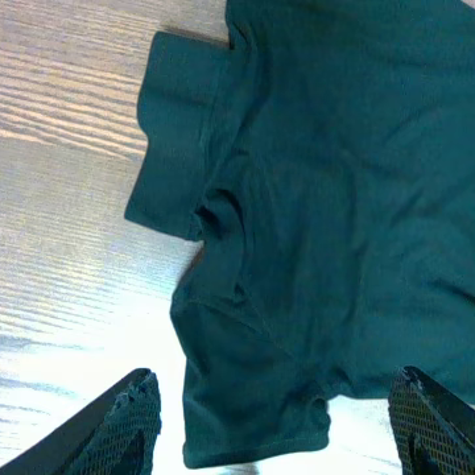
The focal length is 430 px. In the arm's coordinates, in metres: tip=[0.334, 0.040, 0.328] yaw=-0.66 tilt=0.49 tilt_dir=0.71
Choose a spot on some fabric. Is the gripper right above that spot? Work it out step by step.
Fabric: pixel (421, 169)
Where the gripper would land: (238, 278)
Offset right in the picture ≈ 0.190 m
Offset up in the picture ≈ 0.113 m
Picture right, in the arm's axes = (cos(yaw), sin(yaw)) = (cos(-0.66), sin(-0.66)) = (0.790, -0.613)
Picture up, in the arm's axes = (-sin(yaw), cos(yaw)) = (0.613, 0.790)
Move = offset right × picture right + offset up × picture up = 0.190 × (0.790, -0.613) + 0.113 × (0.613, 0.790) = (0.219, -0.027) m
New position = tip + move = (0.334, 0.040) + (0.219, -0.027) = (0.553, 0.013) m
Distance to move = √(0.219² + (-0.027)²) = 0.221 m
Lined up (within 0.02 m)? 0.221 ≥ 0.02, so no
